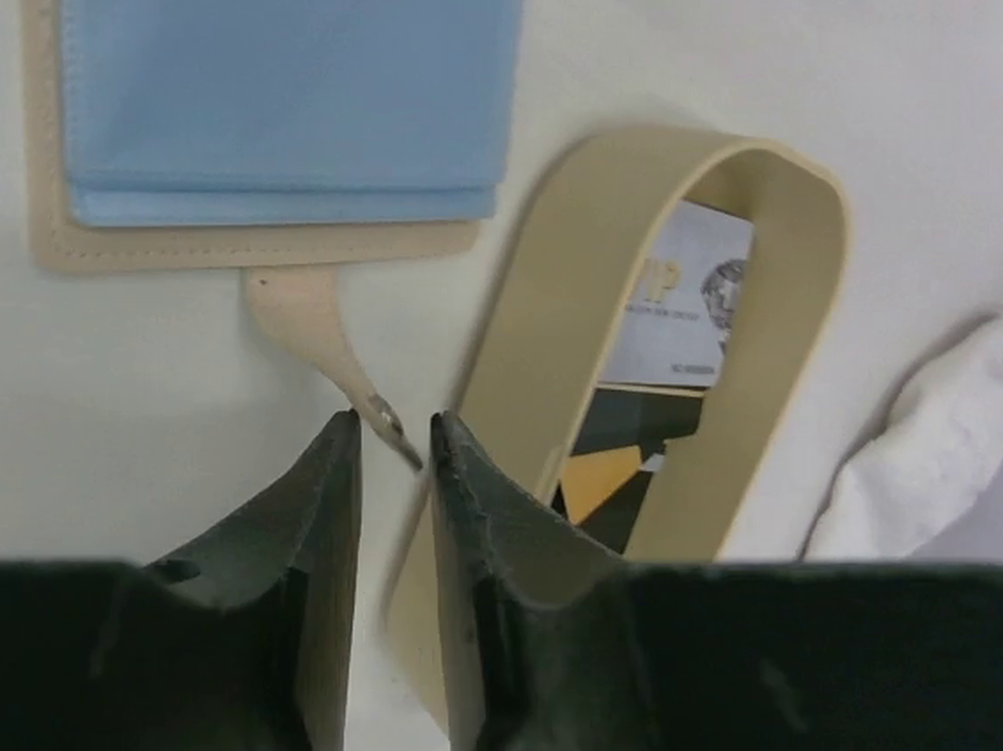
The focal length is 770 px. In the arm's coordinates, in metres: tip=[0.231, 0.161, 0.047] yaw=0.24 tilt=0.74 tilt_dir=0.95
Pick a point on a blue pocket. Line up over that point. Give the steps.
Blue pocket: at (287, 39)
Where the gripper would land: (304, 357)
Gap right in the image ≈ -0.002 m
Gap up in the image ≈ 0.069 m
Image right, in the arm's axes = (cos(yaw), sin(yaw)) = (cos(0.24), sin(0.24)) = (0.971, 0.238)
Image up, in the arm's axes = (-sin(yaw), cos(yaw)) = (-0.238, 0.971)
Move = gap right * image right + gap up * image up = -0.002 * (0.971, 0.238) + 0.069 * (-0.238, 0.971) = (-0.018, 0.067) m
New position = tip + move = (0.231, 0.161) + (-0.018, 0.067) = (0.213, 0.228) m
Length of the move = sqrt((-0.018)^2 + 0.067^2) = 0.069 m
Lined up already (within 0.02 m)? 0.069 >= 0.02, so no
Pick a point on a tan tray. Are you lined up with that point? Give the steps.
Tan tray: at (617, 185)
Where the gripper would land: (304, 357)
Gap right in the image ≈ 0.071 m
Gap up in the image ≈ 0.035 m
Image right, in the arm's axes = (cos(yaw), sin(yaw)) = (cos(0.24), sin(0.24)) = (0.971, 0.238)
Image up, in the arm's axes = (-sin(yaw), cos(yaw)) = (-0.238, 0.971)
Move = gap right * image right + gap up * image up = 0.071 * (0.971, 0.238) + 0.035 * (-0.238, 0.971) = (0.061, 0.051) m
New position = tip + move = (0.231, 0.161) + (0.061, 0.051) = (0.292, 0.212) m
Length of the move = sqrt(0.061^2 + 0.051^2) = 0.080 m
Lined up (within 0.02 m)? 0.080 >= 0.02, so no
